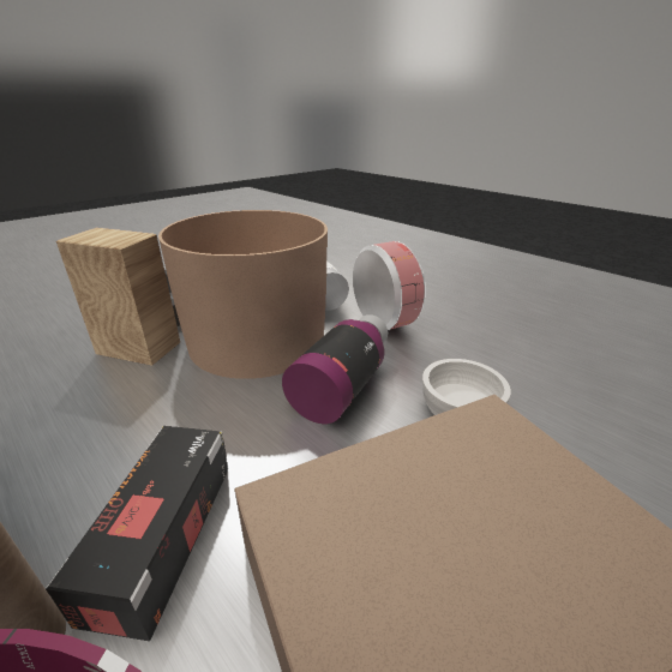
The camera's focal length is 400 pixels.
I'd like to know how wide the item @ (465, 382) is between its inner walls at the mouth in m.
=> About 0.054 meters.
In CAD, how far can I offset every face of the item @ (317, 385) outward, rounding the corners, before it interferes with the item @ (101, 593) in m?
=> About 0.063 meters.
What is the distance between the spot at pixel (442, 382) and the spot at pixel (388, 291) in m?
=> About 0.098 meters.
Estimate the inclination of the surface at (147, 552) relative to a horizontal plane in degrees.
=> About 1 deg.
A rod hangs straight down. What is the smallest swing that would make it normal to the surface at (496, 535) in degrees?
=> About 0 deg.
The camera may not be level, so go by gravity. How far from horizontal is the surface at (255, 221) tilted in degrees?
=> About 90 deg.
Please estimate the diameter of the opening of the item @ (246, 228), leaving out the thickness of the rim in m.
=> About 0.133 meters.
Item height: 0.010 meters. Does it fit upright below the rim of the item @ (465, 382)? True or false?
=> True.
